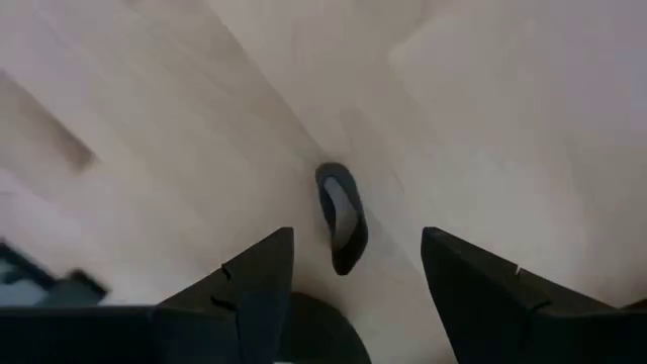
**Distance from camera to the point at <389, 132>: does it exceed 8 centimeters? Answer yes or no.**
yes

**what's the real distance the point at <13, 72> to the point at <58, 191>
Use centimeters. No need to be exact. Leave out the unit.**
6

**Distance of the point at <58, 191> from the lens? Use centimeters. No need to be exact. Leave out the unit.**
18

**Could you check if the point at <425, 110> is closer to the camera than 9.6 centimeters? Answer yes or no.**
no

